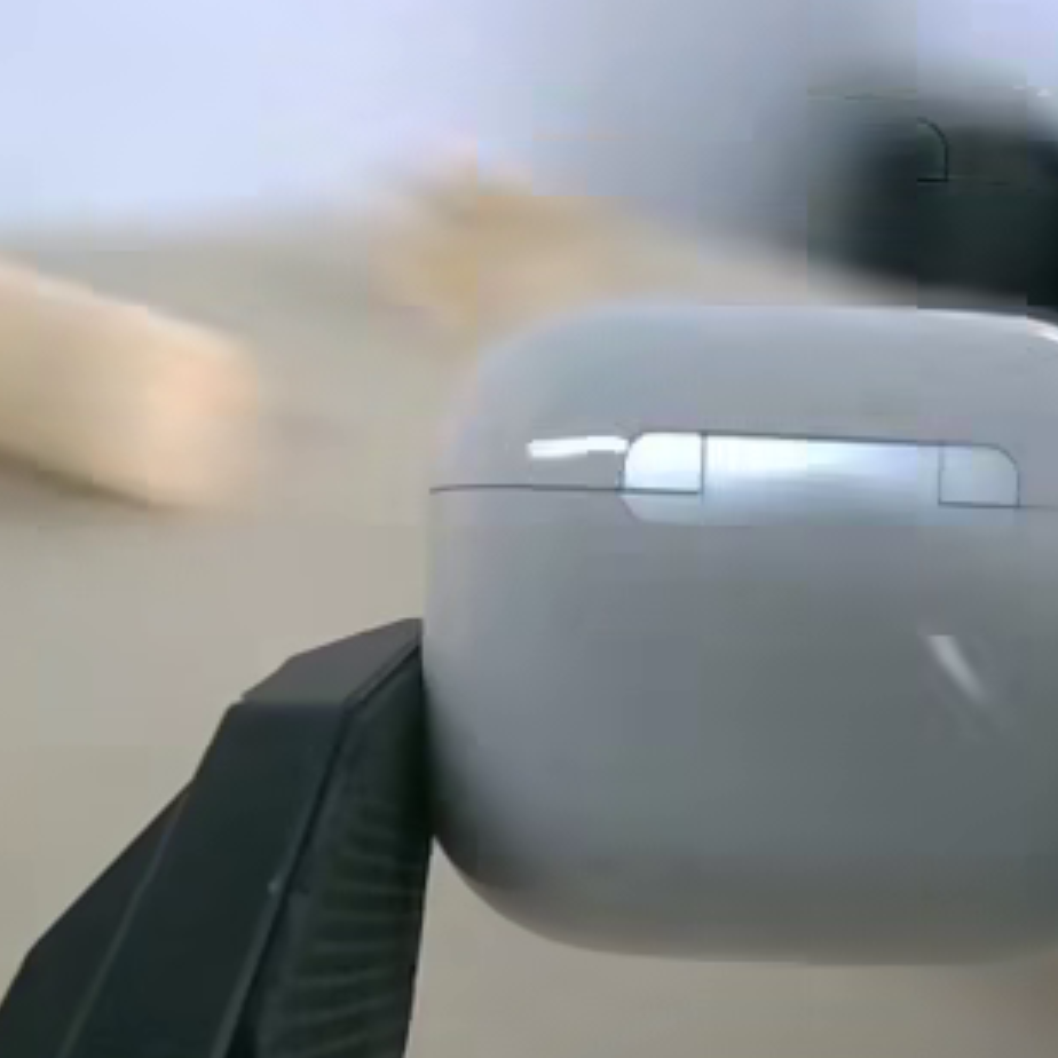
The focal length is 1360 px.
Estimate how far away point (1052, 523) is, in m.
0.087
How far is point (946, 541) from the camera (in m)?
0.088
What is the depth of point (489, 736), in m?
0.089
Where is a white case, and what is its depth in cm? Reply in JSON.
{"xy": [812, 633], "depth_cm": 8.8}
